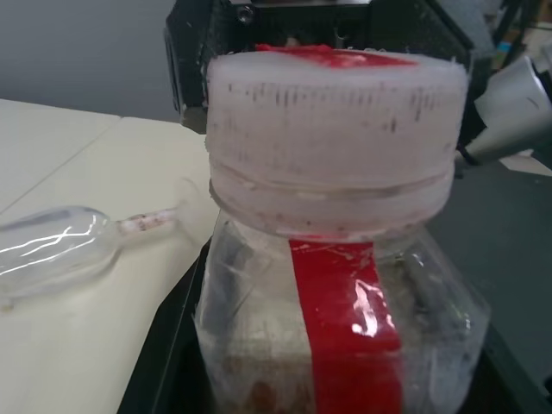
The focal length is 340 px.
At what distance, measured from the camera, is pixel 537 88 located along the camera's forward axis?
0.22 m

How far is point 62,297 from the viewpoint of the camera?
25.6 cm

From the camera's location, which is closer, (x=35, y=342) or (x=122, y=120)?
(x=35, y=342)

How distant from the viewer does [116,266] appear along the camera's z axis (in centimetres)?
28.5

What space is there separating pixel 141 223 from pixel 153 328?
274 millimetres

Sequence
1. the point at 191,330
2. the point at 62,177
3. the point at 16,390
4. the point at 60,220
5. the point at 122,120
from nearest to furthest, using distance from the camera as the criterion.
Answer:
the point at 191,330
the point at 16,390
the point at 60,220
the point at 62,177
the point at 122,120

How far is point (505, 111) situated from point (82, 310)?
338 mm

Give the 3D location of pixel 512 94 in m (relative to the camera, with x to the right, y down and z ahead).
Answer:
(0.164, -0.080, 0.234)

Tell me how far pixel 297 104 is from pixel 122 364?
8.94 inches

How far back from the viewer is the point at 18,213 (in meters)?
0.33

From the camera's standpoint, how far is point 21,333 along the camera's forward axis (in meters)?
0.23

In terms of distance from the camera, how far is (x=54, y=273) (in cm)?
26.9

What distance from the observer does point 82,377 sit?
0.21m

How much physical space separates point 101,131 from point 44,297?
0.33 metres

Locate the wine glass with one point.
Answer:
(61, 246)

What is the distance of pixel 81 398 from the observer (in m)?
0.20

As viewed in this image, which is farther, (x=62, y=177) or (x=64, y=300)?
(x=62, y=177)

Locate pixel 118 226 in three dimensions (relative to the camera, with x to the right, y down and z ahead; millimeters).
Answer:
(-145, 16, 310)
